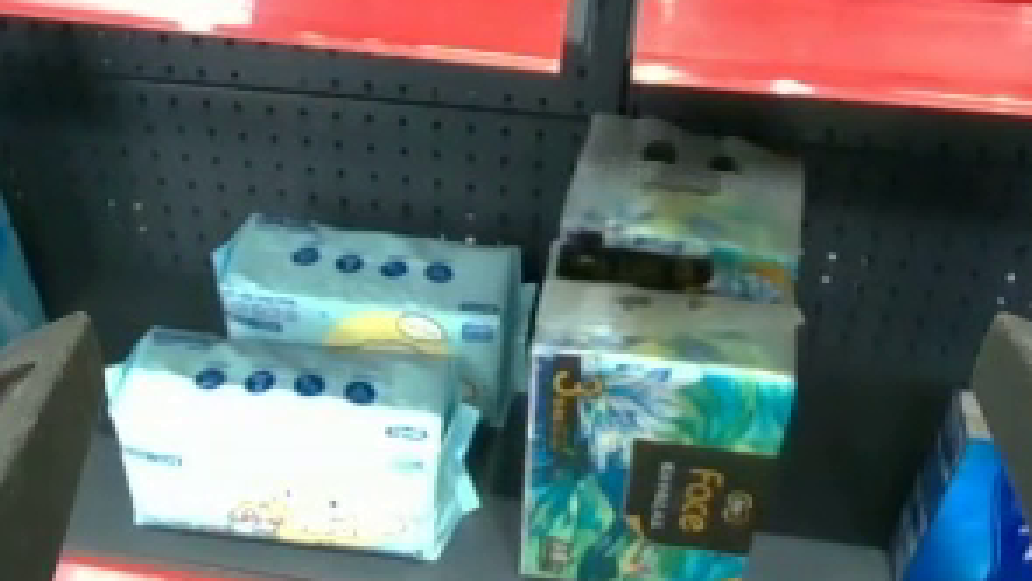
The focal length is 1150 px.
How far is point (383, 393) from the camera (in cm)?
68.5
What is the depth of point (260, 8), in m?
0.433
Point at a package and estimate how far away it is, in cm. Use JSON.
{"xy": [295, 446], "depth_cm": 67.0}
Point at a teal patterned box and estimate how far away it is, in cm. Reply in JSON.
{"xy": [659, 365], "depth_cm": 57.6}
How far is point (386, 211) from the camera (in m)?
0.878
